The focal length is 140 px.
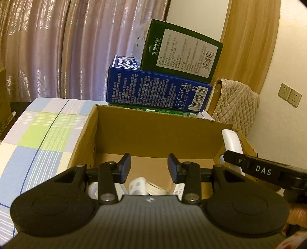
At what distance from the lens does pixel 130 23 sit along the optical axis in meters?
1.030

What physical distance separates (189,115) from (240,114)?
498mm

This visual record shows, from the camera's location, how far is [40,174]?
0.738 feet

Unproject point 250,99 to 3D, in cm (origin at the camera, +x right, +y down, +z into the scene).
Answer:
(58.5, -12.9, 68.0)

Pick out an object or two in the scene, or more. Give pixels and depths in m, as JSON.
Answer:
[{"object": "checked tabletop", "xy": [44, 130], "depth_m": 0.332}, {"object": "dark green carton", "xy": [180, 54], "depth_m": 0.310}, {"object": "blue carton", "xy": [157, 92], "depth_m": 0.353}]

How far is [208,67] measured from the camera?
1.116 ft

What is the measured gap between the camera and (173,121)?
29.9 centimetres

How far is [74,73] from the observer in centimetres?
114.2

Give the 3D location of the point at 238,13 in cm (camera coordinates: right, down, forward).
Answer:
(42.1, -51.5, 43.5)

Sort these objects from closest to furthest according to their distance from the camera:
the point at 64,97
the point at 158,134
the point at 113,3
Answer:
the point at 158,134, the point at 113,3, the point at 64,97

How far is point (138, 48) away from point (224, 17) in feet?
1.552

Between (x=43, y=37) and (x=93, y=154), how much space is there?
1.336 metres

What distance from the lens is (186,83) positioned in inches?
13.87

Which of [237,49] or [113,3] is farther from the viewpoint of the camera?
[113,3]

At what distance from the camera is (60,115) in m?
0.407

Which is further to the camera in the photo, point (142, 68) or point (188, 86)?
point (188, 86)

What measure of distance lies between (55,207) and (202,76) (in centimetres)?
39.2

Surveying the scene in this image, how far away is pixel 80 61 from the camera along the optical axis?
109.8 cm
